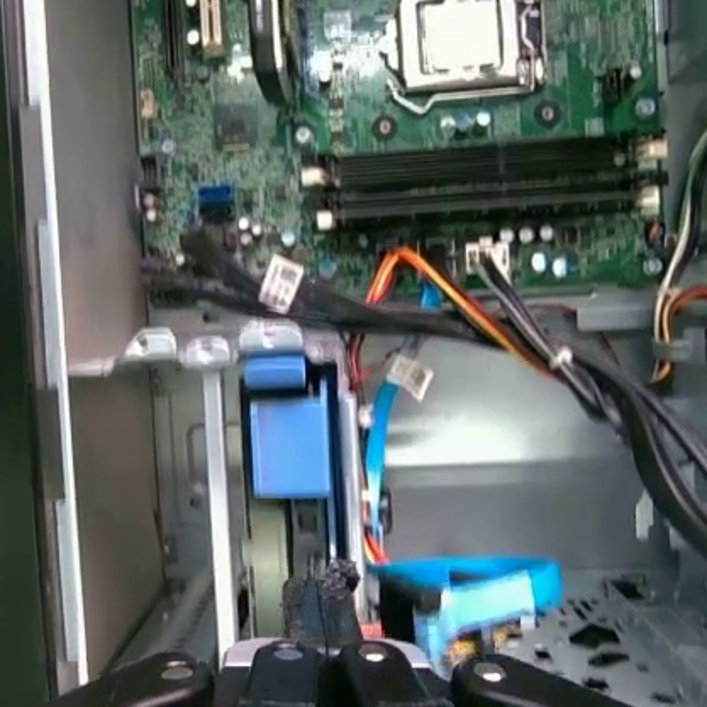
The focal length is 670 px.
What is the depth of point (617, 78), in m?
0.297
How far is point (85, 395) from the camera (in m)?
0.257
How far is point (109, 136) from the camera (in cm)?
29.4
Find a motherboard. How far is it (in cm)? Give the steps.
Pixel: (356, 94)
Opposite edges: (138, 111), (660, 111)
Size in pixels = 660 - 138 = 522 px
True size: about 24.3 cm
Depth = focal length * true size / size in pixels = 670 * 24.3 / 522 = 31.2 cm
